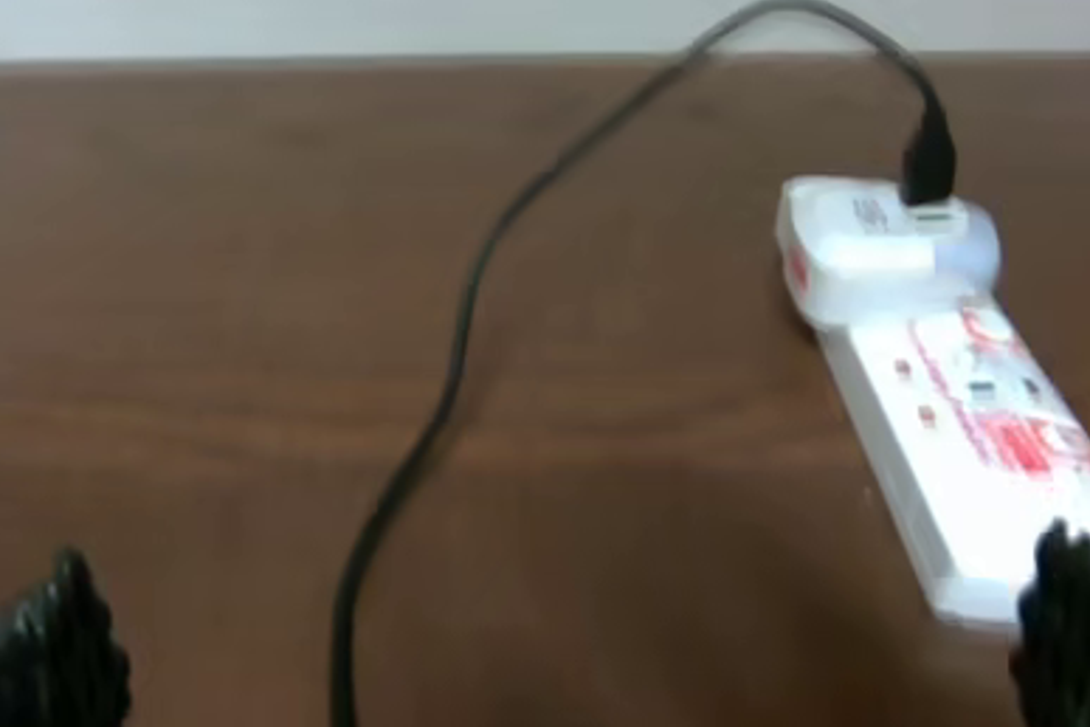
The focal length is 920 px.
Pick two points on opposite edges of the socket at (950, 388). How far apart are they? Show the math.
Actual size ≈ 6.8 cm
Edge pixels: (857, 435), (1029, 350)
Size in pixels = √((1029 − 857)² + (435 − 350)²) = 192 px
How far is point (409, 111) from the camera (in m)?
0.52
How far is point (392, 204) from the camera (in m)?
0.44
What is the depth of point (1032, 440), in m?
0.28
